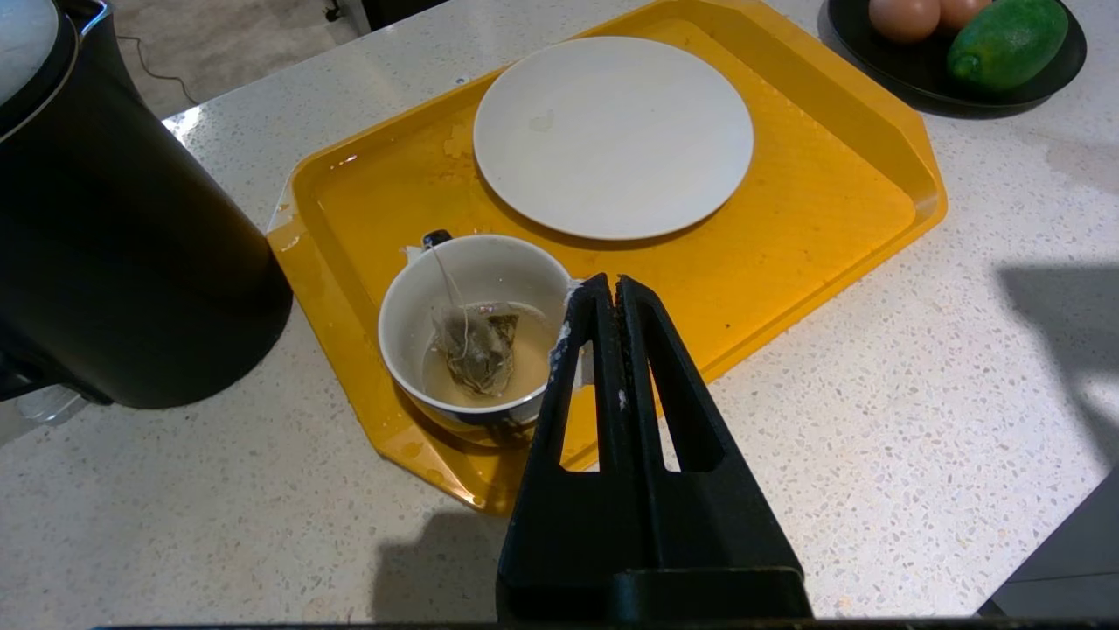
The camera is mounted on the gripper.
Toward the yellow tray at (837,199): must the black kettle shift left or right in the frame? Right
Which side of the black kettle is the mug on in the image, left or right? Right
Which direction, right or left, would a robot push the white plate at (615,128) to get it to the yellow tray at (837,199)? Right
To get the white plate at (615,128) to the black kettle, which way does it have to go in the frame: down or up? Down
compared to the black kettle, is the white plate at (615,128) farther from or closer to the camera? Farther
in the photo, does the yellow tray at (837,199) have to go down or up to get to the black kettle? Down
